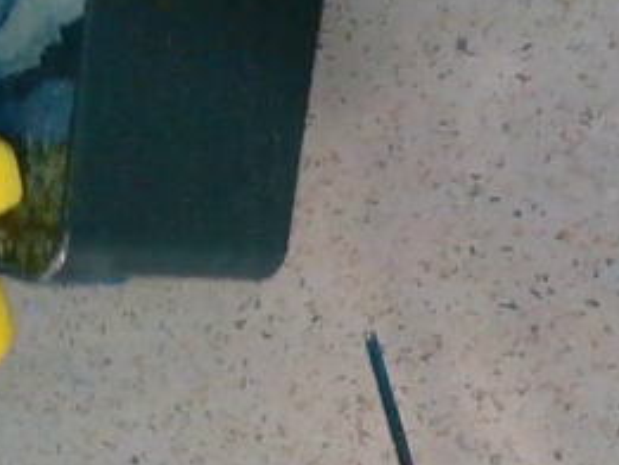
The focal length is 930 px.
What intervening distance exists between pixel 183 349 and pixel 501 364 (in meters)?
0.12

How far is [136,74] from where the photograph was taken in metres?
0.23

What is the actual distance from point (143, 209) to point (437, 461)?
0.10 m

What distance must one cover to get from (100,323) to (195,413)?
6.0 centimetres

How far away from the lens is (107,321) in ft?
1.11

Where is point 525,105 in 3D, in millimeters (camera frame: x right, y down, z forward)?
(53, -31, 224)

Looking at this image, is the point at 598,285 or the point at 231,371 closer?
the point at 598,285

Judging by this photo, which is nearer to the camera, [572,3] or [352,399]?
[572,3]

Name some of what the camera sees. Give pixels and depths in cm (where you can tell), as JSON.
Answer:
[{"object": "painted tin", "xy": [188, 22], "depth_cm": 23.9}, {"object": "key", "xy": [404, 444]}]

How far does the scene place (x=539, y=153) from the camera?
0.22 metres

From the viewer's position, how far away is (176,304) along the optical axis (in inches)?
12.31

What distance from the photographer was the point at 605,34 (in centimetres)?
21.0

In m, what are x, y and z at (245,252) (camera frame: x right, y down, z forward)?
(-0.017, 0.006, 0.268)

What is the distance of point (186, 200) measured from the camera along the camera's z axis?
24.5 cm

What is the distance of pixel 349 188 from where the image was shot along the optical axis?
0.26m

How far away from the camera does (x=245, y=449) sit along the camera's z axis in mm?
286

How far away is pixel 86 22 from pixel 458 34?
91 mm

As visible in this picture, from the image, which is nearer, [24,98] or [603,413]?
[603,413]
